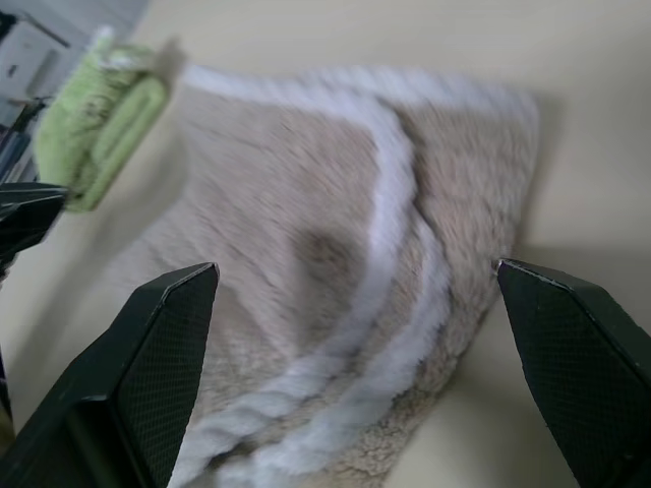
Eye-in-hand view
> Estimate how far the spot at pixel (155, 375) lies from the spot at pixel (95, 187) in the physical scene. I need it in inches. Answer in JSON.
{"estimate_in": 13.6}
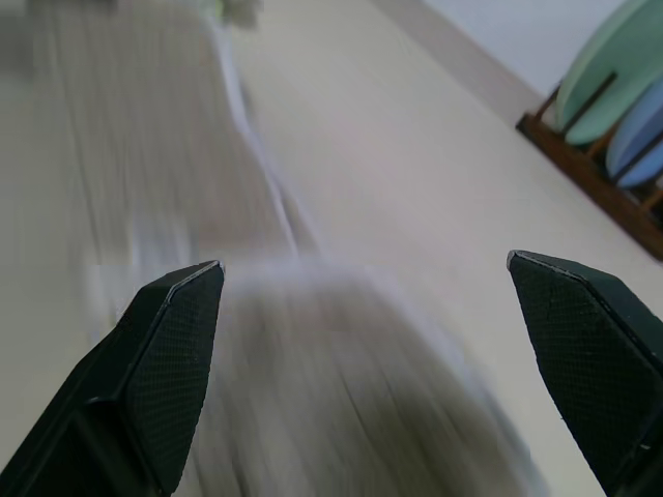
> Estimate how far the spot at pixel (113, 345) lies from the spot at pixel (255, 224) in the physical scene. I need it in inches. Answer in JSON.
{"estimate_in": 5.6}
